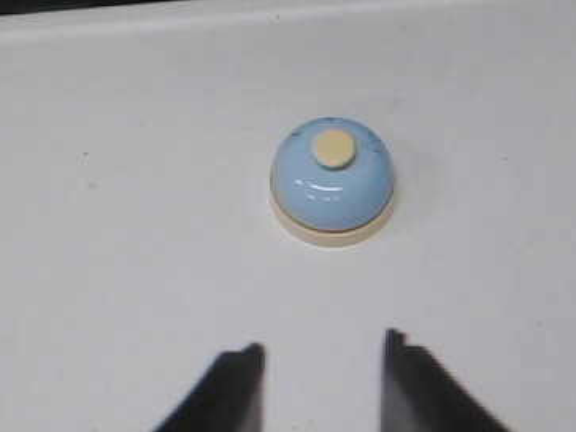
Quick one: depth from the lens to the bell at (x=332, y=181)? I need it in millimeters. ~360 mm
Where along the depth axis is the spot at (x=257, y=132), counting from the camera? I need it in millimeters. ~411 mm
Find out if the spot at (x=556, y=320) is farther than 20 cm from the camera Yes
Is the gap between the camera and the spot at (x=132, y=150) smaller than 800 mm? Yes
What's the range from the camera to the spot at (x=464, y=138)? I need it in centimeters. ~40.3 cm
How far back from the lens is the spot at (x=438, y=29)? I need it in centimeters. ~43.6 cm
